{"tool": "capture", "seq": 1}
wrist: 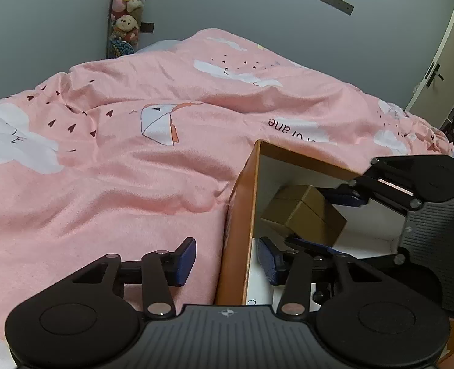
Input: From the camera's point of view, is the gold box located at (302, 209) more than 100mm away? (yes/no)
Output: Yes.
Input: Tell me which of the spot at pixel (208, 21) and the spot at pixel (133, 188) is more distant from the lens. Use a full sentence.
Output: Out of the spot at pixel (208, 21) and the spot at pixel (133, 188), the one further from the camera is the spot at pixel (208, 21).
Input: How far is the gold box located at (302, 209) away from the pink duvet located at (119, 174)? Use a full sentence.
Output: The actual distance between the gold box located at (302, 209) and the pink duvet located at (119, 174) is close to 182mm.
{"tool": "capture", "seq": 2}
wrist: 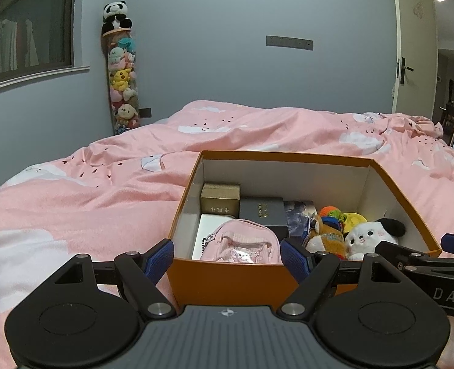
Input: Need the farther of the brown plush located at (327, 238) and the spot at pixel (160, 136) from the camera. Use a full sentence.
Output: Of the two, the brown plush located at (327, 238) and the spot at pixel (160, 136), the farther is the spot at pixel (160, 136).
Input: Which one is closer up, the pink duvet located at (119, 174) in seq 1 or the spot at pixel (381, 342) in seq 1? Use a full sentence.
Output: Checking the pink duvet located at (119, 174) in seq 1 against the spot at pixel (381, 342) in seq 1, the one with less depth is the spot at pixel (381, 342) in seq 1.
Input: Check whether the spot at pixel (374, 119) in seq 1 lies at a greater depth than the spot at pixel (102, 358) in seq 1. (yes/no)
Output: Yes.
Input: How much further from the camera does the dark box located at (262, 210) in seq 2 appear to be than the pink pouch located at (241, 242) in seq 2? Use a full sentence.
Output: The dark box located at (262, 210) in seq 2 is more remote from the camera than the pink pouch located at (241, 242) in seq 2 by 96mm.
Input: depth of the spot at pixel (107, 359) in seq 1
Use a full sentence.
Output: The spot at pixel (107, 359) in seq 1 has a depth from the camera of 35mm.
